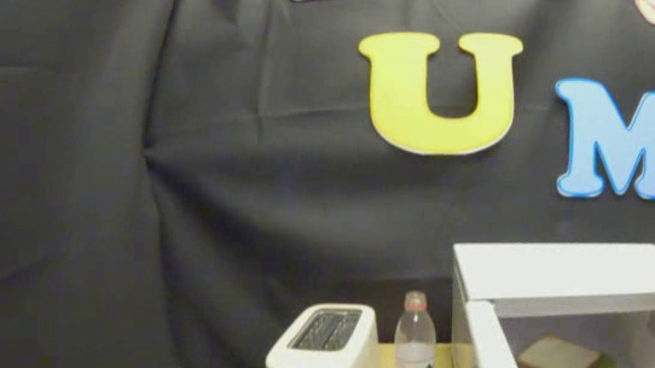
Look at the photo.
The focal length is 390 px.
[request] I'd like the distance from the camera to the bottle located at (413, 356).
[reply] 0.517 meters
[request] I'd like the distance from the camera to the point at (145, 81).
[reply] 0.861 meters
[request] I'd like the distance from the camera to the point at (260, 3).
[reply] 0.902 meters
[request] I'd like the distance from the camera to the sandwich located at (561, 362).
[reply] 0.505 meters
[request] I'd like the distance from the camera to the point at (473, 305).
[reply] 0.423 meters
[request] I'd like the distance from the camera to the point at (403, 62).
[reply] 0.819 meters
